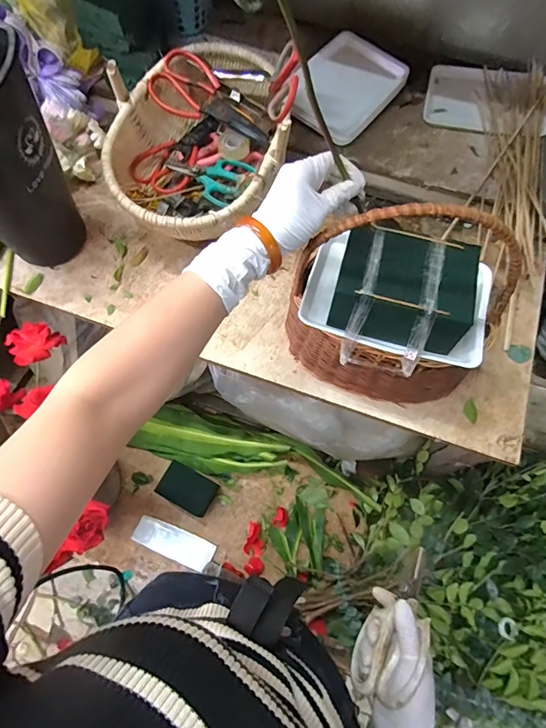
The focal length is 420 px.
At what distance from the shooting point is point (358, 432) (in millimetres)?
851

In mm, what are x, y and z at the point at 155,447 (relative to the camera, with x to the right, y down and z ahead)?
(-279, 197, 1002)

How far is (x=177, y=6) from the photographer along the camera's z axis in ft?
2.737

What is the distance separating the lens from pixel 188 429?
1.013 meters

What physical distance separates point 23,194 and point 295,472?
74.7 centimetres

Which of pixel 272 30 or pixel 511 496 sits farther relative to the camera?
pixel 272 30

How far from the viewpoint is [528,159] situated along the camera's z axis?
773mm

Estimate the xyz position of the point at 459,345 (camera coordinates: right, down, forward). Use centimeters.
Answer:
(23.2, -2.3, 52.4)

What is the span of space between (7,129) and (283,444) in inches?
28.66

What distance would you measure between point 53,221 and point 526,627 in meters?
1.131

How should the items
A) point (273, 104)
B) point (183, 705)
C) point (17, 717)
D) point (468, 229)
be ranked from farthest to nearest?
point (468, 229)
point (273, 104)
point (183, 705)
point (17, 717)

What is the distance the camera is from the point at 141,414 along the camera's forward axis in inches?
13.62

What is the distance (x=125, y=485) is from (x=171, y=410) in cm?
19.9

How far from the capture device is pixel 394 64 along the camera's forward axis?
0.839 meters

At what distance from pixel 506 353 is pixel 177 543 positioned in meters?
1.144

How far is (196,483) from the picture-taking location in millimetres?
956

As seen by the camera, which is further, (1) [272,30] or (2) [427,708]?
(1) [272,30]

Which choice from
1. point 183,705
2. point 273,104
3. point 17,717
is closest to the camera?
point 17,717

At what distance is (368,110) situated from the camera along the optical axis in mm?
800

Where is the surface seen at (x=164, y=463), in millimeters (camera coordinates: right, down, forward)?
(-257, 236, 999)

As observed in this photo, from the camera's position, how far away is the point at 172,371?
36.0 cm

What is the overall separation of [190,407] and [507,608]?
2.650 feet

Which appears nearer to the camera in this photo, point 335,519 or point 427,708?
point 427,708
